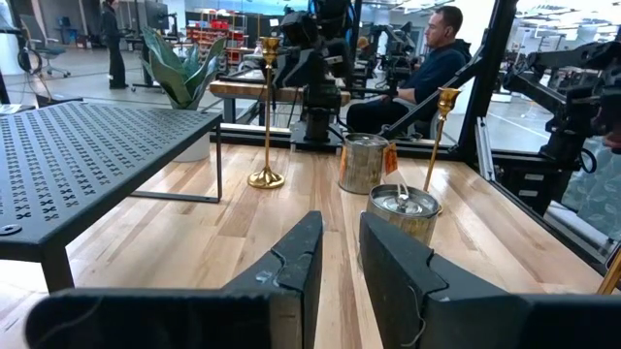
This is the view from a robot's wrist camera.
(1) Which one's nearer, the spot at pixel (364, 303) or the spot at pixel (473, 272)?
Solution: Of the two, the spot at pixel (364, 303) and the spot at pixel (473, 272), the one nearest the camera is the spot at pixel (364, 303).
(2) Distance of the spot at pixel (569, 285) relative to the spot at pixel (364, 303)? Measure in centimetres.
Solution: The 3D distance between the spot at pixel (364, 303) and the spot at pixel (569, 285) comes to 26.7 centimetres.
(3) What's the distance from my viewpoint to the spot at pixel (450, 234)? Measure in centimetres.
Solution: The z-distance from the camera to the spot at pixel (450, 234) is 47.6 centimetres.
